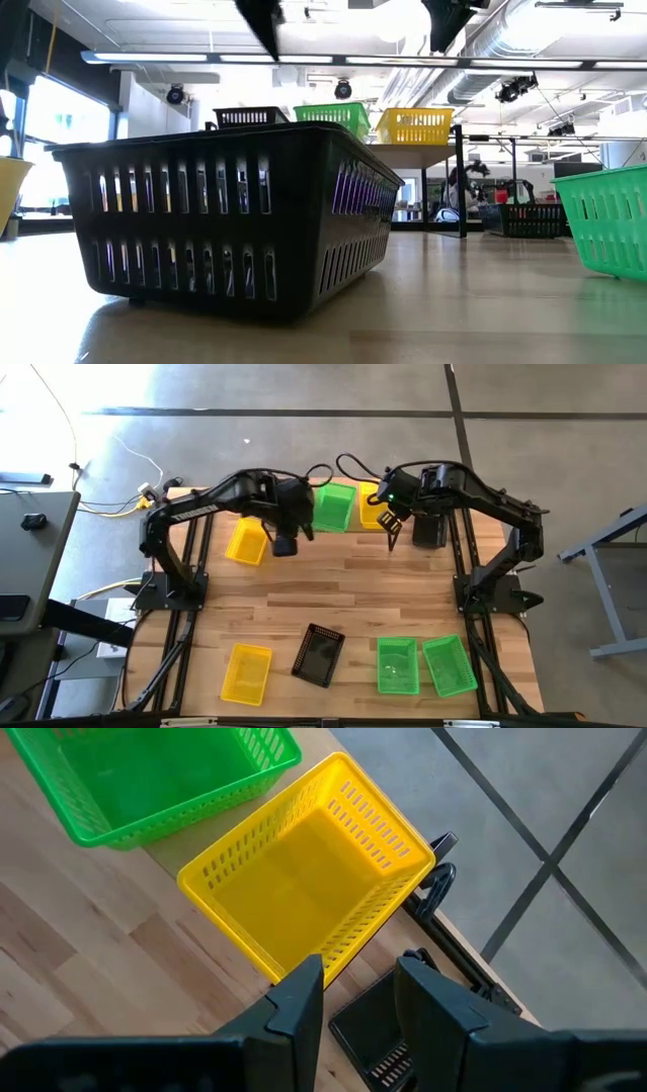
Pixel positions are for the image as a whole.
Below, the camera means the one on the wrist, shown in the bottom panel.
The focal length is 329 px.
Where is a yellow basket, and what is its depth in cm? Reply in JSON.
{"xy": [304, 880], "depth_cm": 27.9}
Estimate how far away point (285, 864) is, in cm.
27.5
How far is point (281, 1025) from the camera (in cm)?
6.1
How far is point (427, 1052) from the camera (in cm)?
7.9
